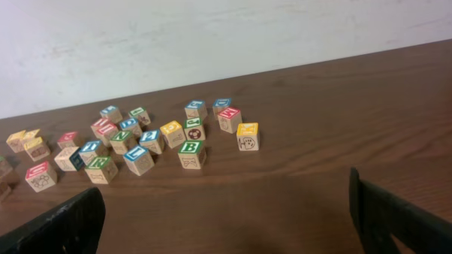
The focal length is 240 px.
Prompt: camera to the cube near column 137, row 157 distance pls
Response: 14.1 in

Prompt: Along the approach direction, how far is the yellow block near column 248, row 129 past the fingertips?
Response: 10.0 in

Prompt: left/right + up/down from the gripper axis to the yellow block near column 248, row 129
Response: 1.5 in right and 3.8 in down

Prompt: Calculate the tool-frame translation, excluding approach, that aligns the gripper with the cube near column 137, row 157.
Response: 4.9 in left and 5.2 in down

